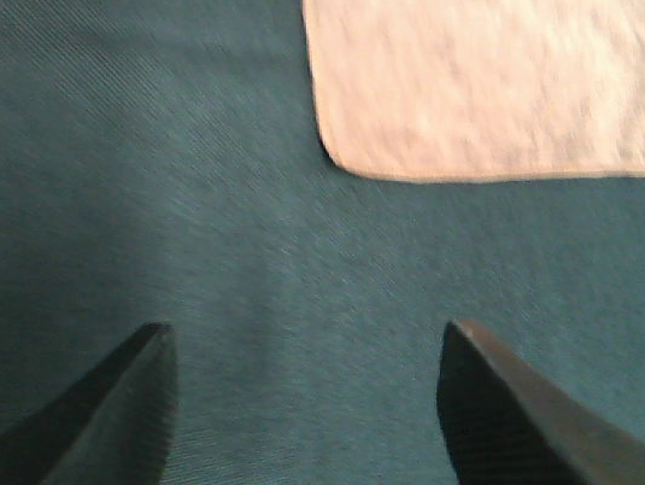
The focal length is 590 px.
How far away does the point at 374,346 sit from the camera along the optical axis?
0.275 m

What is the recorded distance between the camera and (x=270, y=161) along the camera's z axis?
26.5cm

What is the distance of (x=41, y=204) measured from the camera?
0.216 m

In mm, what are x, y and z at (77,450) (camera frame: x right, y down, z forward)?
(-30, 25, 75)

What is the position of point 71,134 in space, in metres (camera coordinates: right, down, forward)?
(-0.096, -0.041, 0.225)

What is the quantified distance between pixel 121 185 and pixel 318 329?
103 millimetres

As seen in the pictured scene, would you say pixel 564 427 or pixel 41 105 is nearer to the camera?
pixel 564 427

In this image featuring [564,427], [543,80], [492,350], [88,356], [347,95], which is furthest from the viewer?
[543,80]

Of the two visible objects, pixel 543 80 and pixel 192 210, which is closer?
pixel 192 210

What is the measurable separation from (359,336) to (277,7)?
160 millimetres

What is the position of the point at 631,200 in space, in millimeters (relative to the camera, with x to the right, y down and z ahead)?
(196, -27, 386)

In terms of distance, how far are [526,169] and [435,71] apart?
0.256 feet

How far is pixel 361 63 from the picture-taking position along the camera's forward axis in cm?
29.9

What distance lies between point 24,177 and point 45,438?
0.535 feet

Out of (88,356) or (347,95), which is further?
(347,95)

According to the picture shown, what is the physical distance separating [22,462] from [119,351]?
32 millimetres

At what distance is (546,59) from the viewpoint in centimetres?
37.0

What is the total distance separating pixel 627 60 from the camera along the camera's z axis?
41.1cm

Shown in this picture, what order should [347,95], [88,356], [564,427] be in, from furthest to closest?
1. [347,95]
2. [88,356]
3. [564,427]

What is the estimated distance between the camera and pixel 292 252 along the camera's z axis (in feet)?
0.860

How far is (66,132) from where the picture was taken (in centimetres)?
22.5

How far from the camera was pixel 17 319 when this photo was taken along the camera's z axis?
0.680ft

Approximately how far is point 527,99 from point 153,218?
0.774 feet
